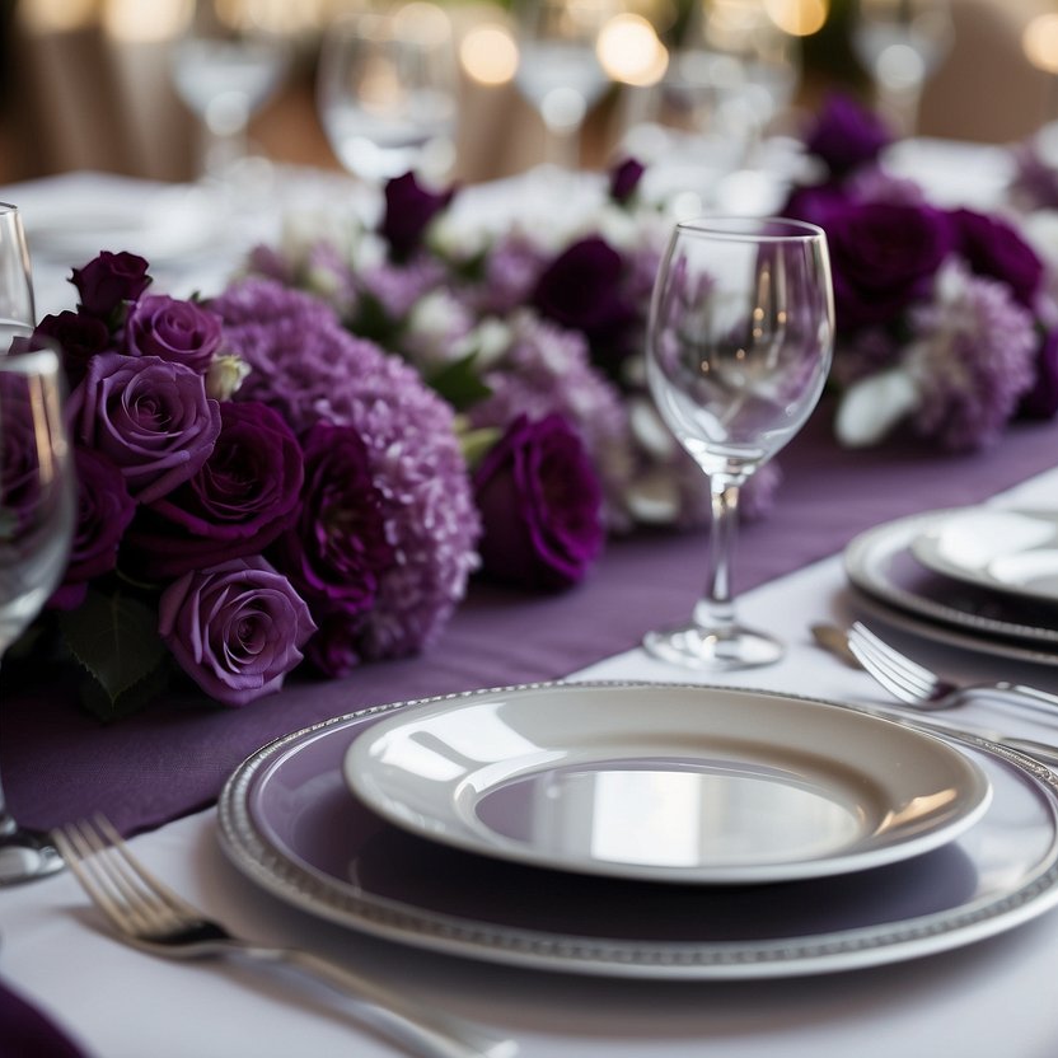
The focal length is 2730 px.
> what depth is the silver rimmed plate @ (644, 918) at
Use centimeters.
Approximately 100.0 centimeters.
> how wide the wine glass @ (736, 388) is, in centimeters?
About 7.8 centimeters.
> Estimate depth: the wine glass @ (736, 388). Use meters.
Estimated at 1.257 meters.
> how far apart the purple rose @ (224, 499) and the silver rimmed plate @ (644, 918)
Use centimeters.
My estimate is 30.2 centimeters.
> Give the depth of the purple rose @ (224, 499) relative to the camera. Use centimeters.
Approximately 118.4 centimeters.
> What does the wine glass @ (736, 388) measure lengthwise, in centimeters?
About 20.8 centimeters.
